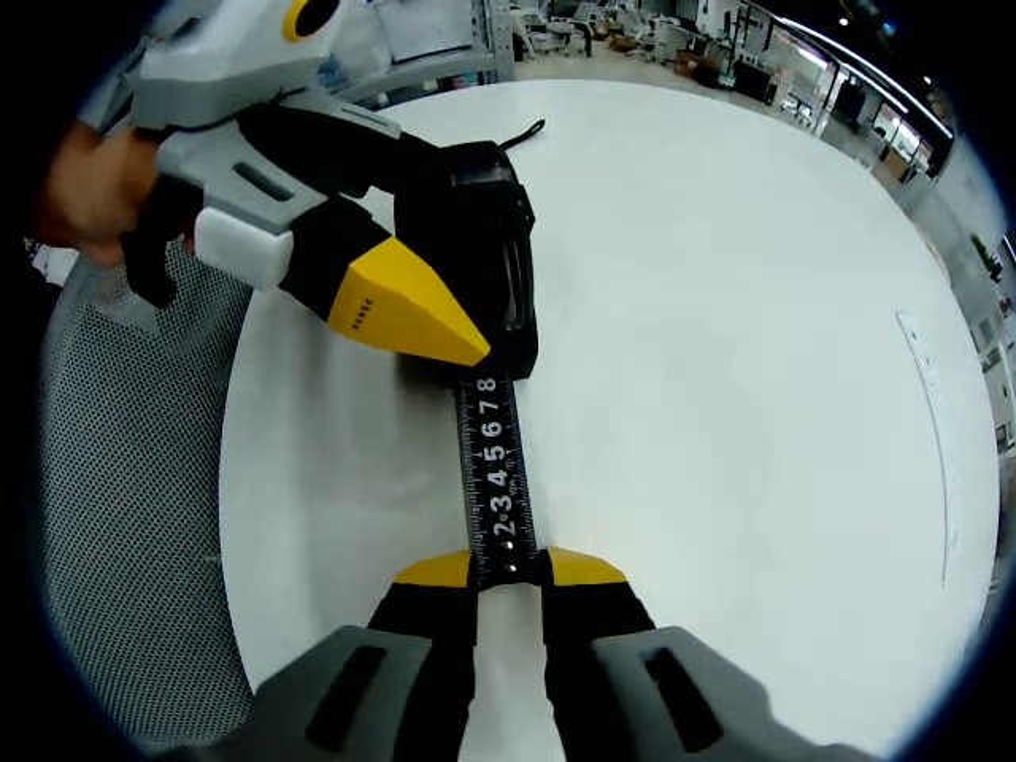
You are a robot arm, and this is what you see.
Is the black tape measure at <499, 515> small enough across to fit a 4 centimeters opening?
Yes.
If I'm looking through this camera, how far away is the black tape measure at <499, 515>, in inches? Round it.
I'd estimate 5 inches.
